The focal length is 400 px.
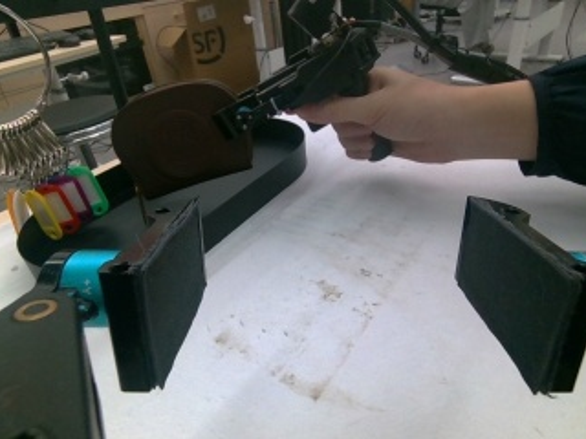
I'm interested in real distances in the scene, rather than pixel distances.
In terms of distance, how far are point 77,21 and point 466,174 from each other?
2611 millimetres

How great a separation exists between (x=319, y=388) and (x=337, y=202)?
0.187 m

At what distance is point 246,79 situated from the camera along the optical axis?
2.721m

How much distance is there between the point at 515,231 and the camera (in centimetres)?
8.6

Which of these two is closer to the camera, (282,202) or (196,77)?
(282,202)

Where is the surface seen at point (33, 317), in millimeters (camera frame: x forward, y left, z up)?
(63, 41, -16)

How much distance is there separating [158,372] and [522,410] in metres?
0.187

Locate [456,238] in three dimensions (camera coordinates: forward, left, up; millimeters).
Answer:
(301, -125, -15)

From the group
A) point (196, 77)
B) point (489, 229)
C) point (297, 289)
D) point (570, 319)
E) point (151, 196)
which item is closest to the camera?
point (570, 319)

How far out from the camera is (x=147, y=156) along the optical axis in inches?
12.90

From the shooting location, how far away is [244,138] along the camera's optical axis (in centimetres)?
33.2

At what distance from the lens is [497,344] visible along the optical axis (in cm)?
22.0

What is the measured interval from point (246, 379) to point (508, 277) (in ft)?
0.553

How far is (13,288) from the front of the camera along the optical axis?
0.307 m

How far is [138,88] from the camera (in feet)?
8.801

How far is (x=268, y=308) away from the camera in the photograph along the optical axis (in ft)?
0.859
